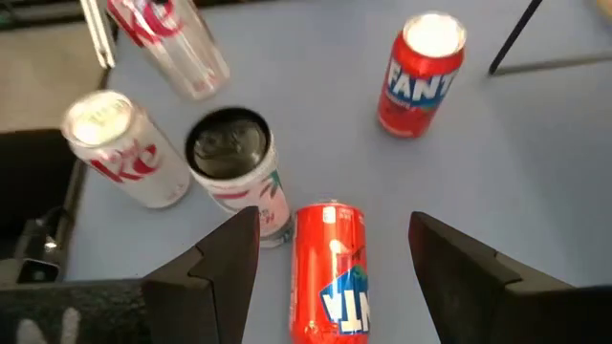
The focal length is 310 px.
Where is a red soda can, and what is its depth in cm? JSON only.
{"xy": [426, 60], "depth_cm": 26.7}
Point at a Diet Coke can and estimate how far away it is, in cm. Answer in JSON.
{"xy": [118, 141], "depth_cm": 24.1}
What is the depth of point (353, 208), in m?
0.27
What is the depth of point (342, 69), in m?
0.43
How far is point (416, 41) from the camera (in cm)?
27.0
